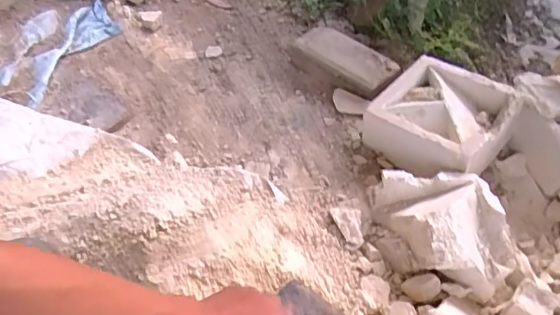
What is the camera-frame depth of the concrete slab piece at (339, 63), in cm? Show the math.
Edges: (297, 38), (386, 86)
Real span across the line of sight: about 21.2 cm
Span in the image = sqrt((386 - 297)^2 + (86 - 38)^2) = 101 px
Focal length: about 500 px
Depth = focal length * real span / span in the image = 500 * 21.2 / 101 = 105.0 cm
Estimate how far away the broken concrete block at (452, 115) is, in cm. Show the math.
Edges: (374, 98), (502, 147)
Real span across the line of sight: about 24.7 cm
Span in the image = sqrt((502 - 374)^2 + (147 - 98)^2) = 137 px
Depth = focal length * real span / span in the image = 500 * 24.7 / 137 = 90.1 cm
